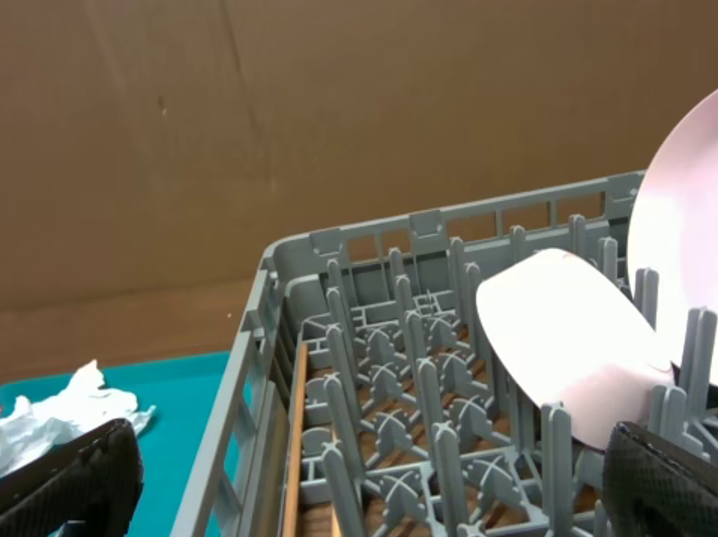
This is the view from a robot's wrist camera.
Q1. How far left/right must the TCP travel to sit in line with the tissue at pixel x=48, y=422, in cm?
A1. 24.6 centimetres to the left

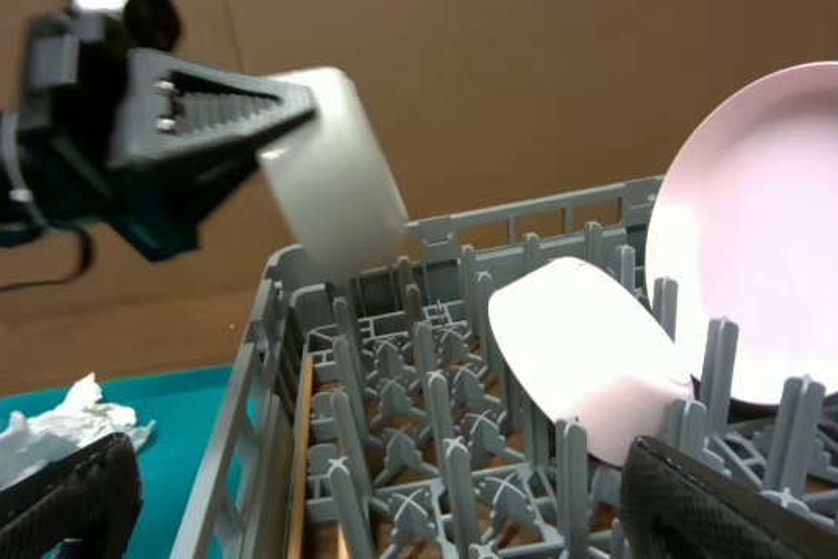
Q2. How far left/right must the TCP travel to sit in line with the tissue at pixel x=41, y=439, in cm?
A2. 25.6 centimetres to the left

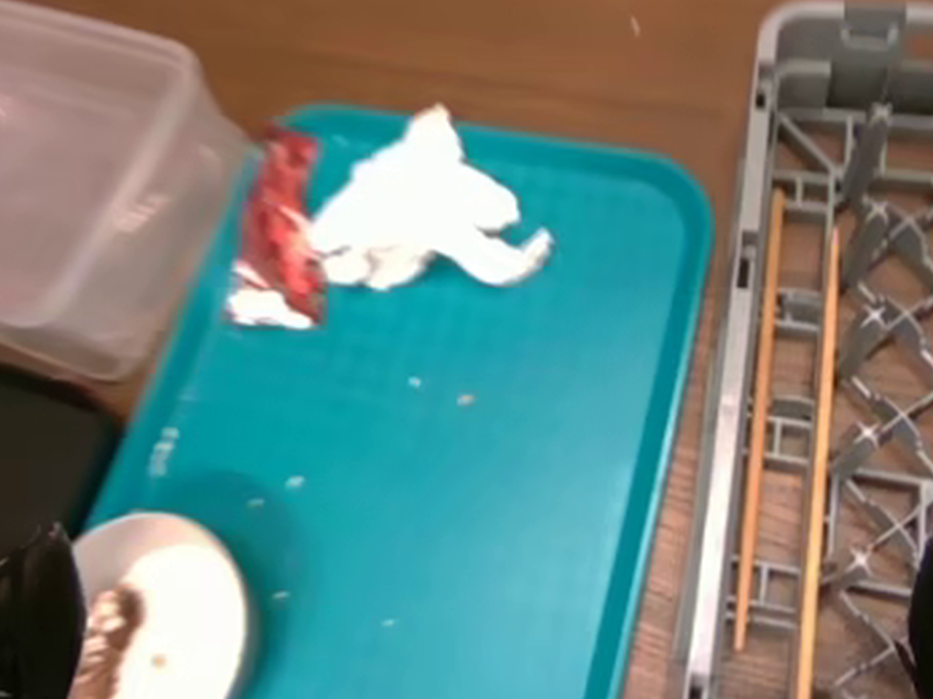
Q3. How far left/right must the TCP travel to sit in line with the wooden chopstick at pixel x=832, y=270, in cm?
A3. 18.0 centimetres to the right

